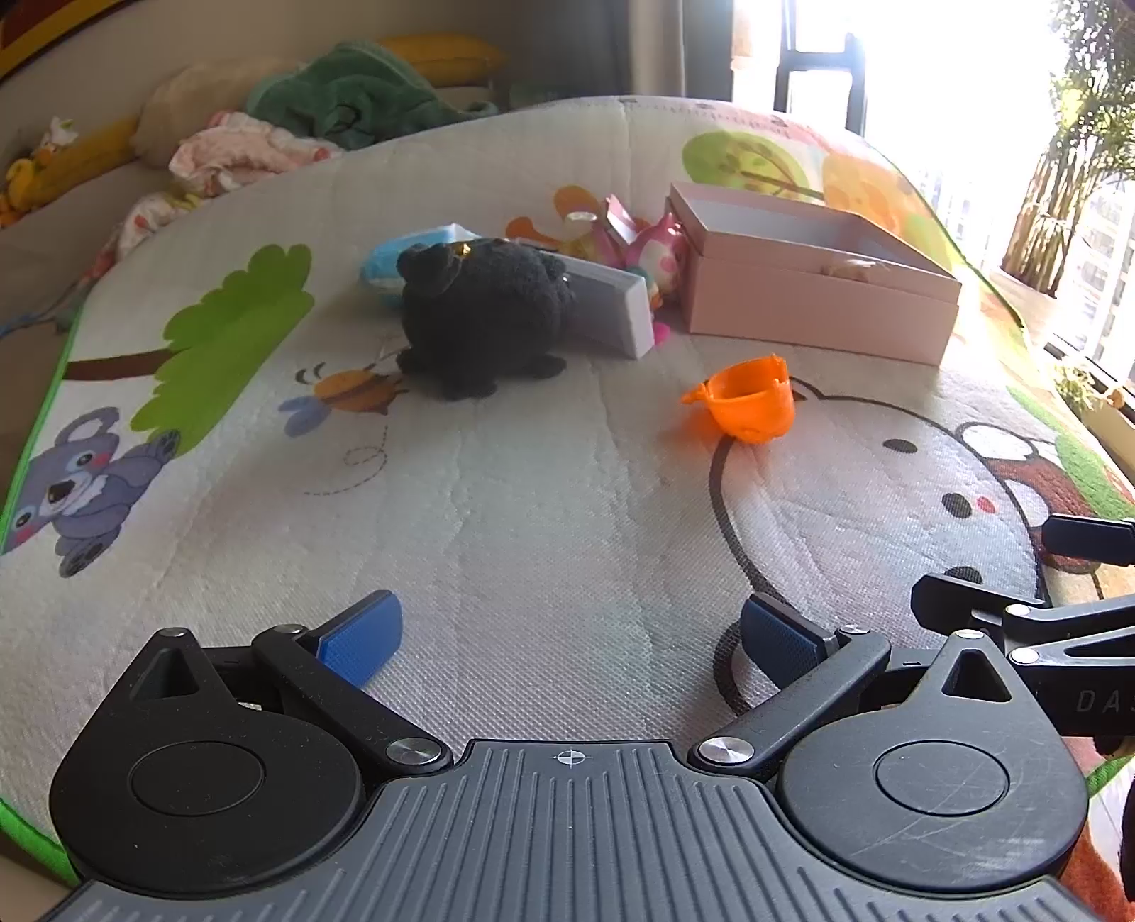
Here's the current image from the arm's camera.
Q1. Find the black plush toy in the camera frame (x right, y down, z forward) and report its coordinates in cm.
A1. (-3.9, -6.8, 23.5)

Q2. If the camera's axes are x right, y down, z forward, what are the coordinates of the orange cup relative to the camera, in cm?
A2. (7.6, -2.9, 21.8)

